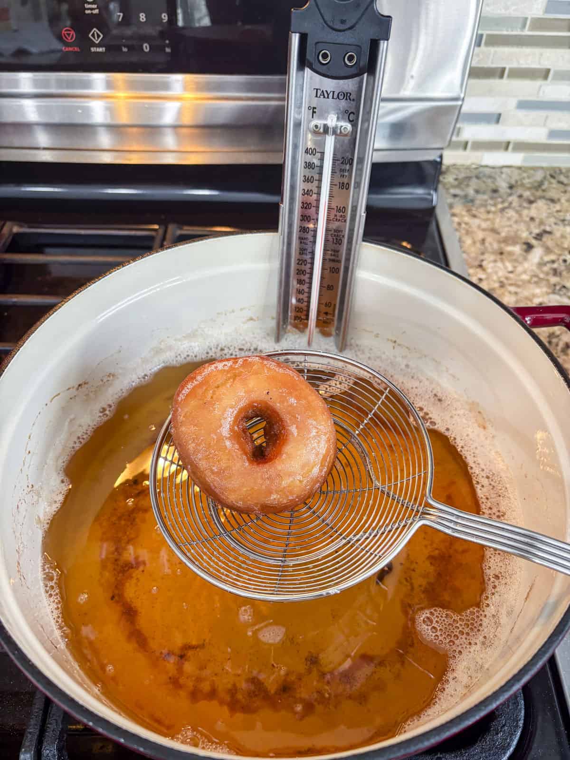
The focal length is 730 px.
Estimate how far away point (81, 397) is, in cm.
44.5
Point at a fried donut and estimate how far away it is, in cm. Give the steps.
Location: (232, 443)
Edge pixels: (182, 382), (322, 482)
Span in pixels = √((322 − 182)² + (482 − 382)²) = 172 px
True span ≈ 8.7 cm
Distance = focal length × true span ÷ span in pixels = 730 × 8.7 ÷ 172 = 36.9 cm
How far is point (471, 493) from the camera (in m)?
0.426
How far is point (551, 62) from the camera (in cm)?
50.9
